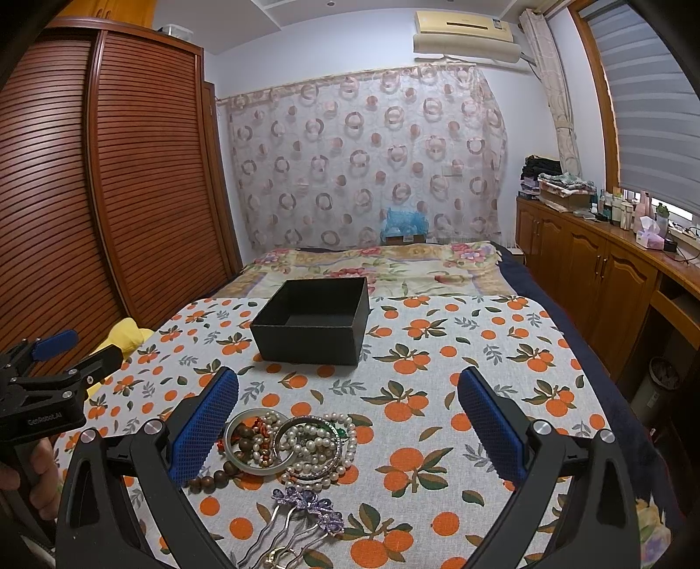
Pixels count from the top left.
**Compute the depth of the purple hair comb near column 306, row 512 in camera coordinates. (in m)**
0.157 m.

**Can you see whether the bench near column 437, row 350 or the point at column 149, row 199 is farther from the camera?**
The point at column 149, row 199.

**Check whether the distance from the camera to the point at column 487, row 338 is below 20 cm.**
No.

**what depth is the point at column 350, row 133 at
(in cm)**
184.8 cm.

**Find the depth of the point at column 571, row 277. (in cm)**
118.1 cm.

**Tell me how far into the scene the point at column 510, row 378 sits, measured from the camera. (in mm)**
248 mm.

